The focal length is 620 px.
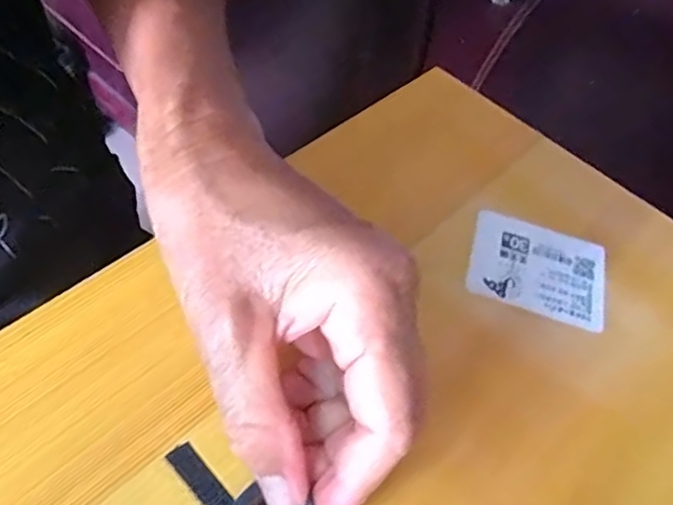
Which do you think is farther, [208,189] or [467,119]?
[467,119]

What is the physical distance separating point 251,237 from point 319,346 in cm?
5.3

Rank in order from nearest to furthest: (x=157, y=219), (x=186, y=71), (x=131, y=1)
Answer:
1. (x=157, y=219)
2. (x=186, y=71)
3. (x=131, y=1)

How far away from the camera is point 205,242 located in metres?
0.176

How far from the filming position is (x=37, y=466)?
0.654 feet

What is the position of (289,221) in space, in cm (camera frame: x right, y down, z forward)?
(-1.3, -0.9, 17.2)

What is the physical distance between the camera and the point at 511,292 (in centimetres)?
26.7

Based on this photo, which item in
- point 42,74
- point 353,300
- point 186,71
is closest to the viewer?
point 353,300

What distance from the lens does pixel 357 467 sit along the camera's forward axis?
17.2 centimetres

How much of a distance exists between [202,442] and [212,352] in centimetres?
4.9

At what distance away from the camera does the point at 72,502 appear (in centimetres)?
19.4

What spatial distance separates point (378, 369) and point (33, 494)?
4.80 inches

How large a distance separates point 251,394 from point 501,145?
0.245 metres

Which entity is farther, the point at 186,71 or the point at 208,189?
the point at 186,71

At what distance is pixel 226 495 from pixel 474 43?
0.397 meters

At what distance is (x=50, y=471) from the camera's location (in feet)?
0.652

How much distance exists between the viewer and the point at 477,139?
0.370m

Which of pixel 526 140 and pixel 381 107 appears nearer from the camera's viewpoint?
pixel 526 140

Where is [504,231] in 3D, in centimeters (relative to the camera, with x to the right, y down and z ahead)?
(7.8, -1.0, 28.7)

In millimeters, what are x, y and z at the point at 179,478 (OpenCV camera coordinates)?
(-51, 73, 197)

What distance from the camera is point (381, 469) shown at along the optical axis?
0.561 ft

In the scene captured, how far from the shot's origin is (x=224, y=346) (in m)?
0.172
